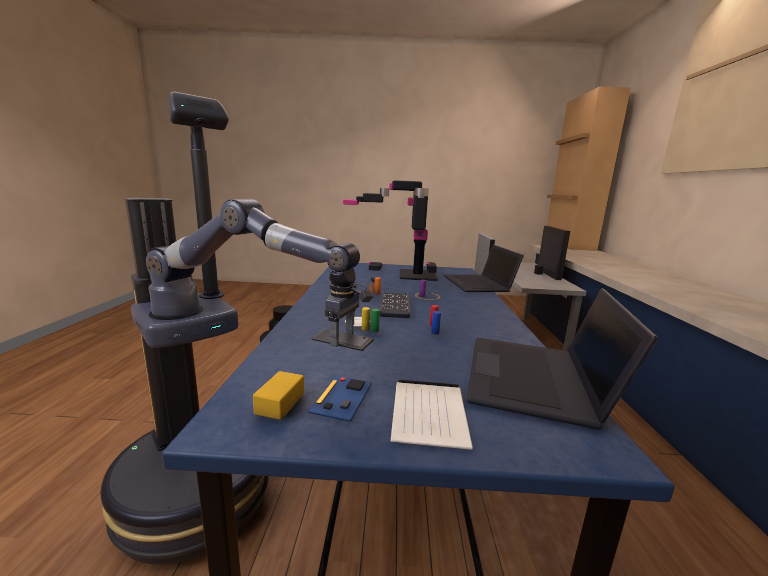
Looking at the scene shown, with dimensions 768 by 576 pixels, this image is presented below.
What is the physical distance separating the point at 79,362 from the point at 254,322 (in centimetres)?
132.8

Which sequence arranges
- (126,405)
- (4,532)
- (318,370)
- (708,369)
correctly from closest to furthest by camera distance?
1. (318,370)
2. (4,532)
3. (708,369)
4. (126,405)

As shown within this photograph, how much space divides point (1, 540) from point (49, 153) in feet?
10.62

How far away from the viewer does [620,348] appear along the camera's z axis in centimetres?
93.5

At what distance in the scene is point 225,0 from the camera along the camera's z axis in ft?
11.17

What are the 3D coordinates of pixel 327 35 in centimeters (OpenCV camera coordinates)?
(-64.9, -290.1, 406.9)

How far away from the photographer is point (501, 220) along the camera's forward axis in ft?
14.93

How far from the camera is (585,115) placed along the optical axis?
3.60 meters

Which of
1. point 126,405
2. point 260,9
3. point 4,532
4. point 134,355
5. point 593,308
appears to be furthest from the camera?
point 260,9

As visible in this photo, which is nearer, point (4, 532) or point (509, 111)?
point (4, 532)

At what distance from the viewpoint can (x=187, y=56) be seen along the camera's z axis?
4183 mm

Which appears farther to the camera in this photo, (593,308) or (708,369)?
(708,369)

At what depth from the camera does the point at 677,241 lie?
9.346ft

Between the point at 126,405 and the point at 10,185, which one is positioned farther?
the point at 10,185

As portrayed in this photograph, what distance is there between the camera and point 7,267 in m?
2.88

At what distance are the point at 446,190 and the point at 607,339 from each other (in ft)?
12.20

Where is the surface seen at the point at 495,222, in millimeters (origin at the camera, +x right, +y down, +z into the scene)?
(1436, -843, 4561)

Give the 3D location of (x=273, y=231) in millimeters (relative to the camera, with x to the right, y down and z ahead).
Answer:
(-297, -152, 953)

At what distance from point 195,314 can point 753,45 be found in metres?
3.60

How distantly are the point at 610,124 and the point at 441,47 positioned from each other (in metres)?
2.03

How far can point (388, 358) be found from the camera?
4.045 feet

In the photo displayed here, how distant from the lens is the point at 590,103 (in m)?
3.52

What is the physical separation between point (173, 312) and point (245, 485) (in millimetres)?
704
